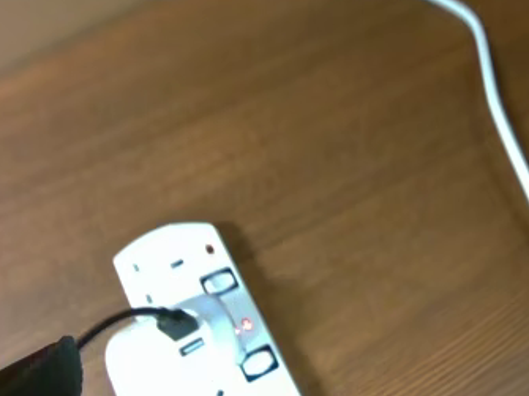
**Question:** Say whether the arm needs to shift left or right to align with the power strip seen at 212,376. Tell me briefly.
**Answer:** Left, as far as I can tell.

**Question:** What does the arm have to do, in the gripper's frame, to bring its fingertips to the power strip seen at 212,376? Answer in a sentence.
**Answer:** It's 0.061 m left, 0.130 m down and 0.127 m forward in the gripper's frame.

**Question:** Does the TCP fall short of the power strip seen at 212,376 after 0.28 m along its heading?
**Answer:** no

